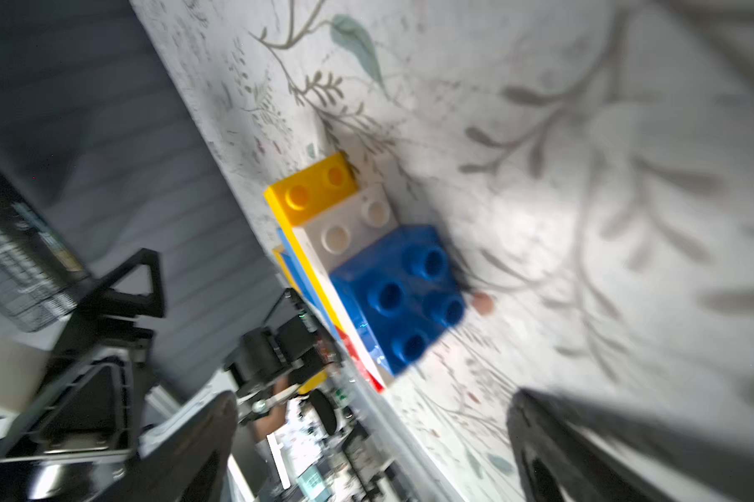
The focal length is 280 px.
[request] Need the left-right offset of the blue brick seen at (394, 285) wrt the fingertips.
[reply] 0.5 cm to the right.
[request] How far must the jaws travel forward to reach the level of the blue brick seen at (394, 285)?
[reply] 0.5 cm.
